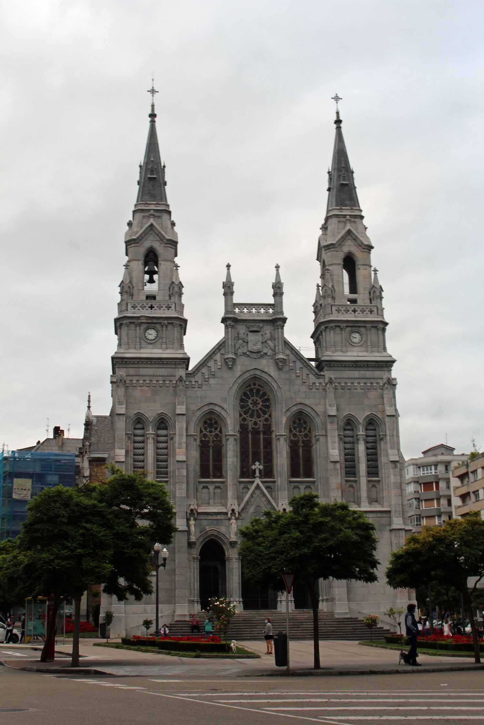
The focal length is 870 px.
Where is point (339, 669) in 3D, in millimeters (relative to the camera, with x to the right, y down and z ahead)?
(3019, 9506, 27016)

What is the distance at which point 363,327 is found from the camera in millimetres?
59344

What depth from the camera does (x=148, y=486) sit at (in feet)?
111

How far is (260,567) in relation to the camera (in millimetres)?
30656

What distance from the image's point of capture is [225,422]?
5609 centimetres

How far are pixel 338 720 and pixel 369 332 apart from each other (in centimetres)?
4734

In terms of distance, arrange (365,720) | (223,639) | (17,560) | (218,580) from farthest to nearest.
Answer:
(218,580) → (223,639) → (17,560) → (365,720)

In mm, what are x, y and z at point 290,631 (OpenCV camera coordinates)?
(2732, 15066, 48812)

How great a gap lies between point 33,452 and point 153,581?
25099mm

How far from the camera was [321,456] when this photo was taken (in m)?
56.1

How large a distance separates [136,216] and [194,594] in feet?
85.2

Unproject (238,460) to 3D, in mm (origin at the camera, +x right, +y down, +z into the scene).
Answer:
(-216, 6244, 55688)

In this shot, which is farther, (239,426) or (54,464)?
(54,464)

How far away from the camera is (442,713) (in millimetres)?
13859

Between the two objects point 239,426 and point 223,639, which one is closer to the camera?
point 223,639

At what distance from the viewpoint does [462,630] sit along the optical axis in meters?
54.6

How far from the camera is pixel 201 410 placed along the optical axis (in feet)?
184

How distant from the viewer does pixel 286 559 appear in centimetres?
2936

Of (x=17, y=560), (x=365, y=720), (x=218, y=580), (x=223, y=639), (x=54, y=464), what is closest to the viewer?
(x=365, y=720)

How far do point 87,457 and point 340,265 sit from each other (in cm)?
2545

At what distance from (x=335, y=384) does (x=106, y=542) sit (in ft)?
94.7

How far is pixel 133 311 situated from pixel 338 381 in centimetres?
1427
